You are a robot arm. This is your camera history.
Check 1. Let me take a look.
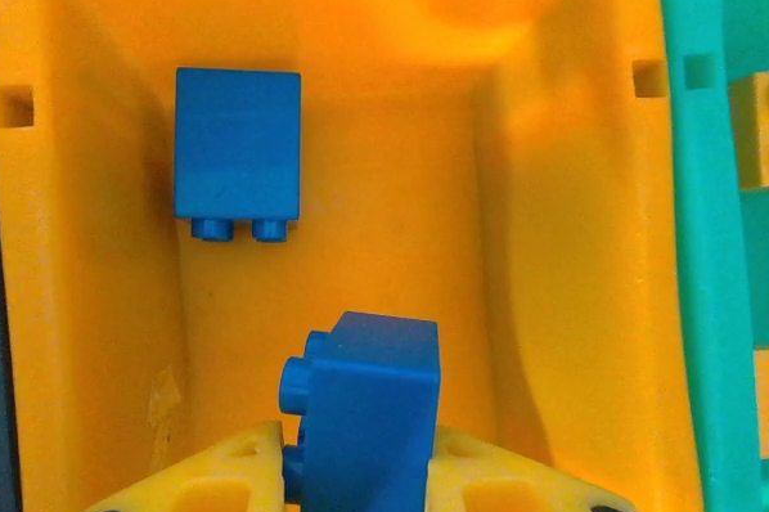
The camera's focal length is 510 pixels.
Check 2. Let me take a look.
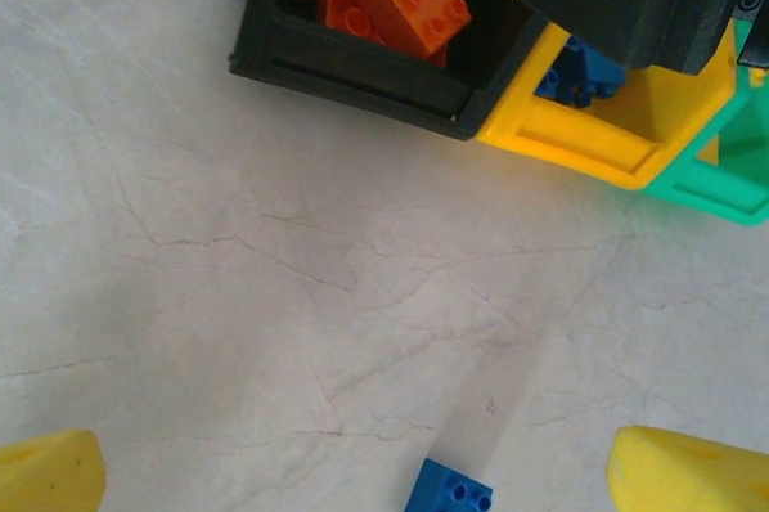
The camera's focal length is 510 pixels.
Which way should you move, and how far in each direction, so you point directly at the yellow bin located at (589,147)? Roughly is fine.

126 millimeters to the right, 12 millimeters up.

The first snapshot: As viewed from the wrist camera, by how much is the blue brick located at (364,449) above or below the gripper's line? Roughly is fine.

16 millimeters up.

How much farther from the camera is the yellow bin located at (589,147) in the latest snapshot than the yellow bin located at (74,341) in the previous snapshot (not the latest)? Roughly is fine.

180 millimeters.

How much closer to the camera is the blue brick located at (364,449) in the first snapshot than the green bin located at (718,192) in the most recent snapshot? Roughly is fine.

238 millimeters.

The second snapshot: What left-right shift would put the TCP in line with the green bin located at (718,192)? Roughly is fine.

229 millimeters to the right.

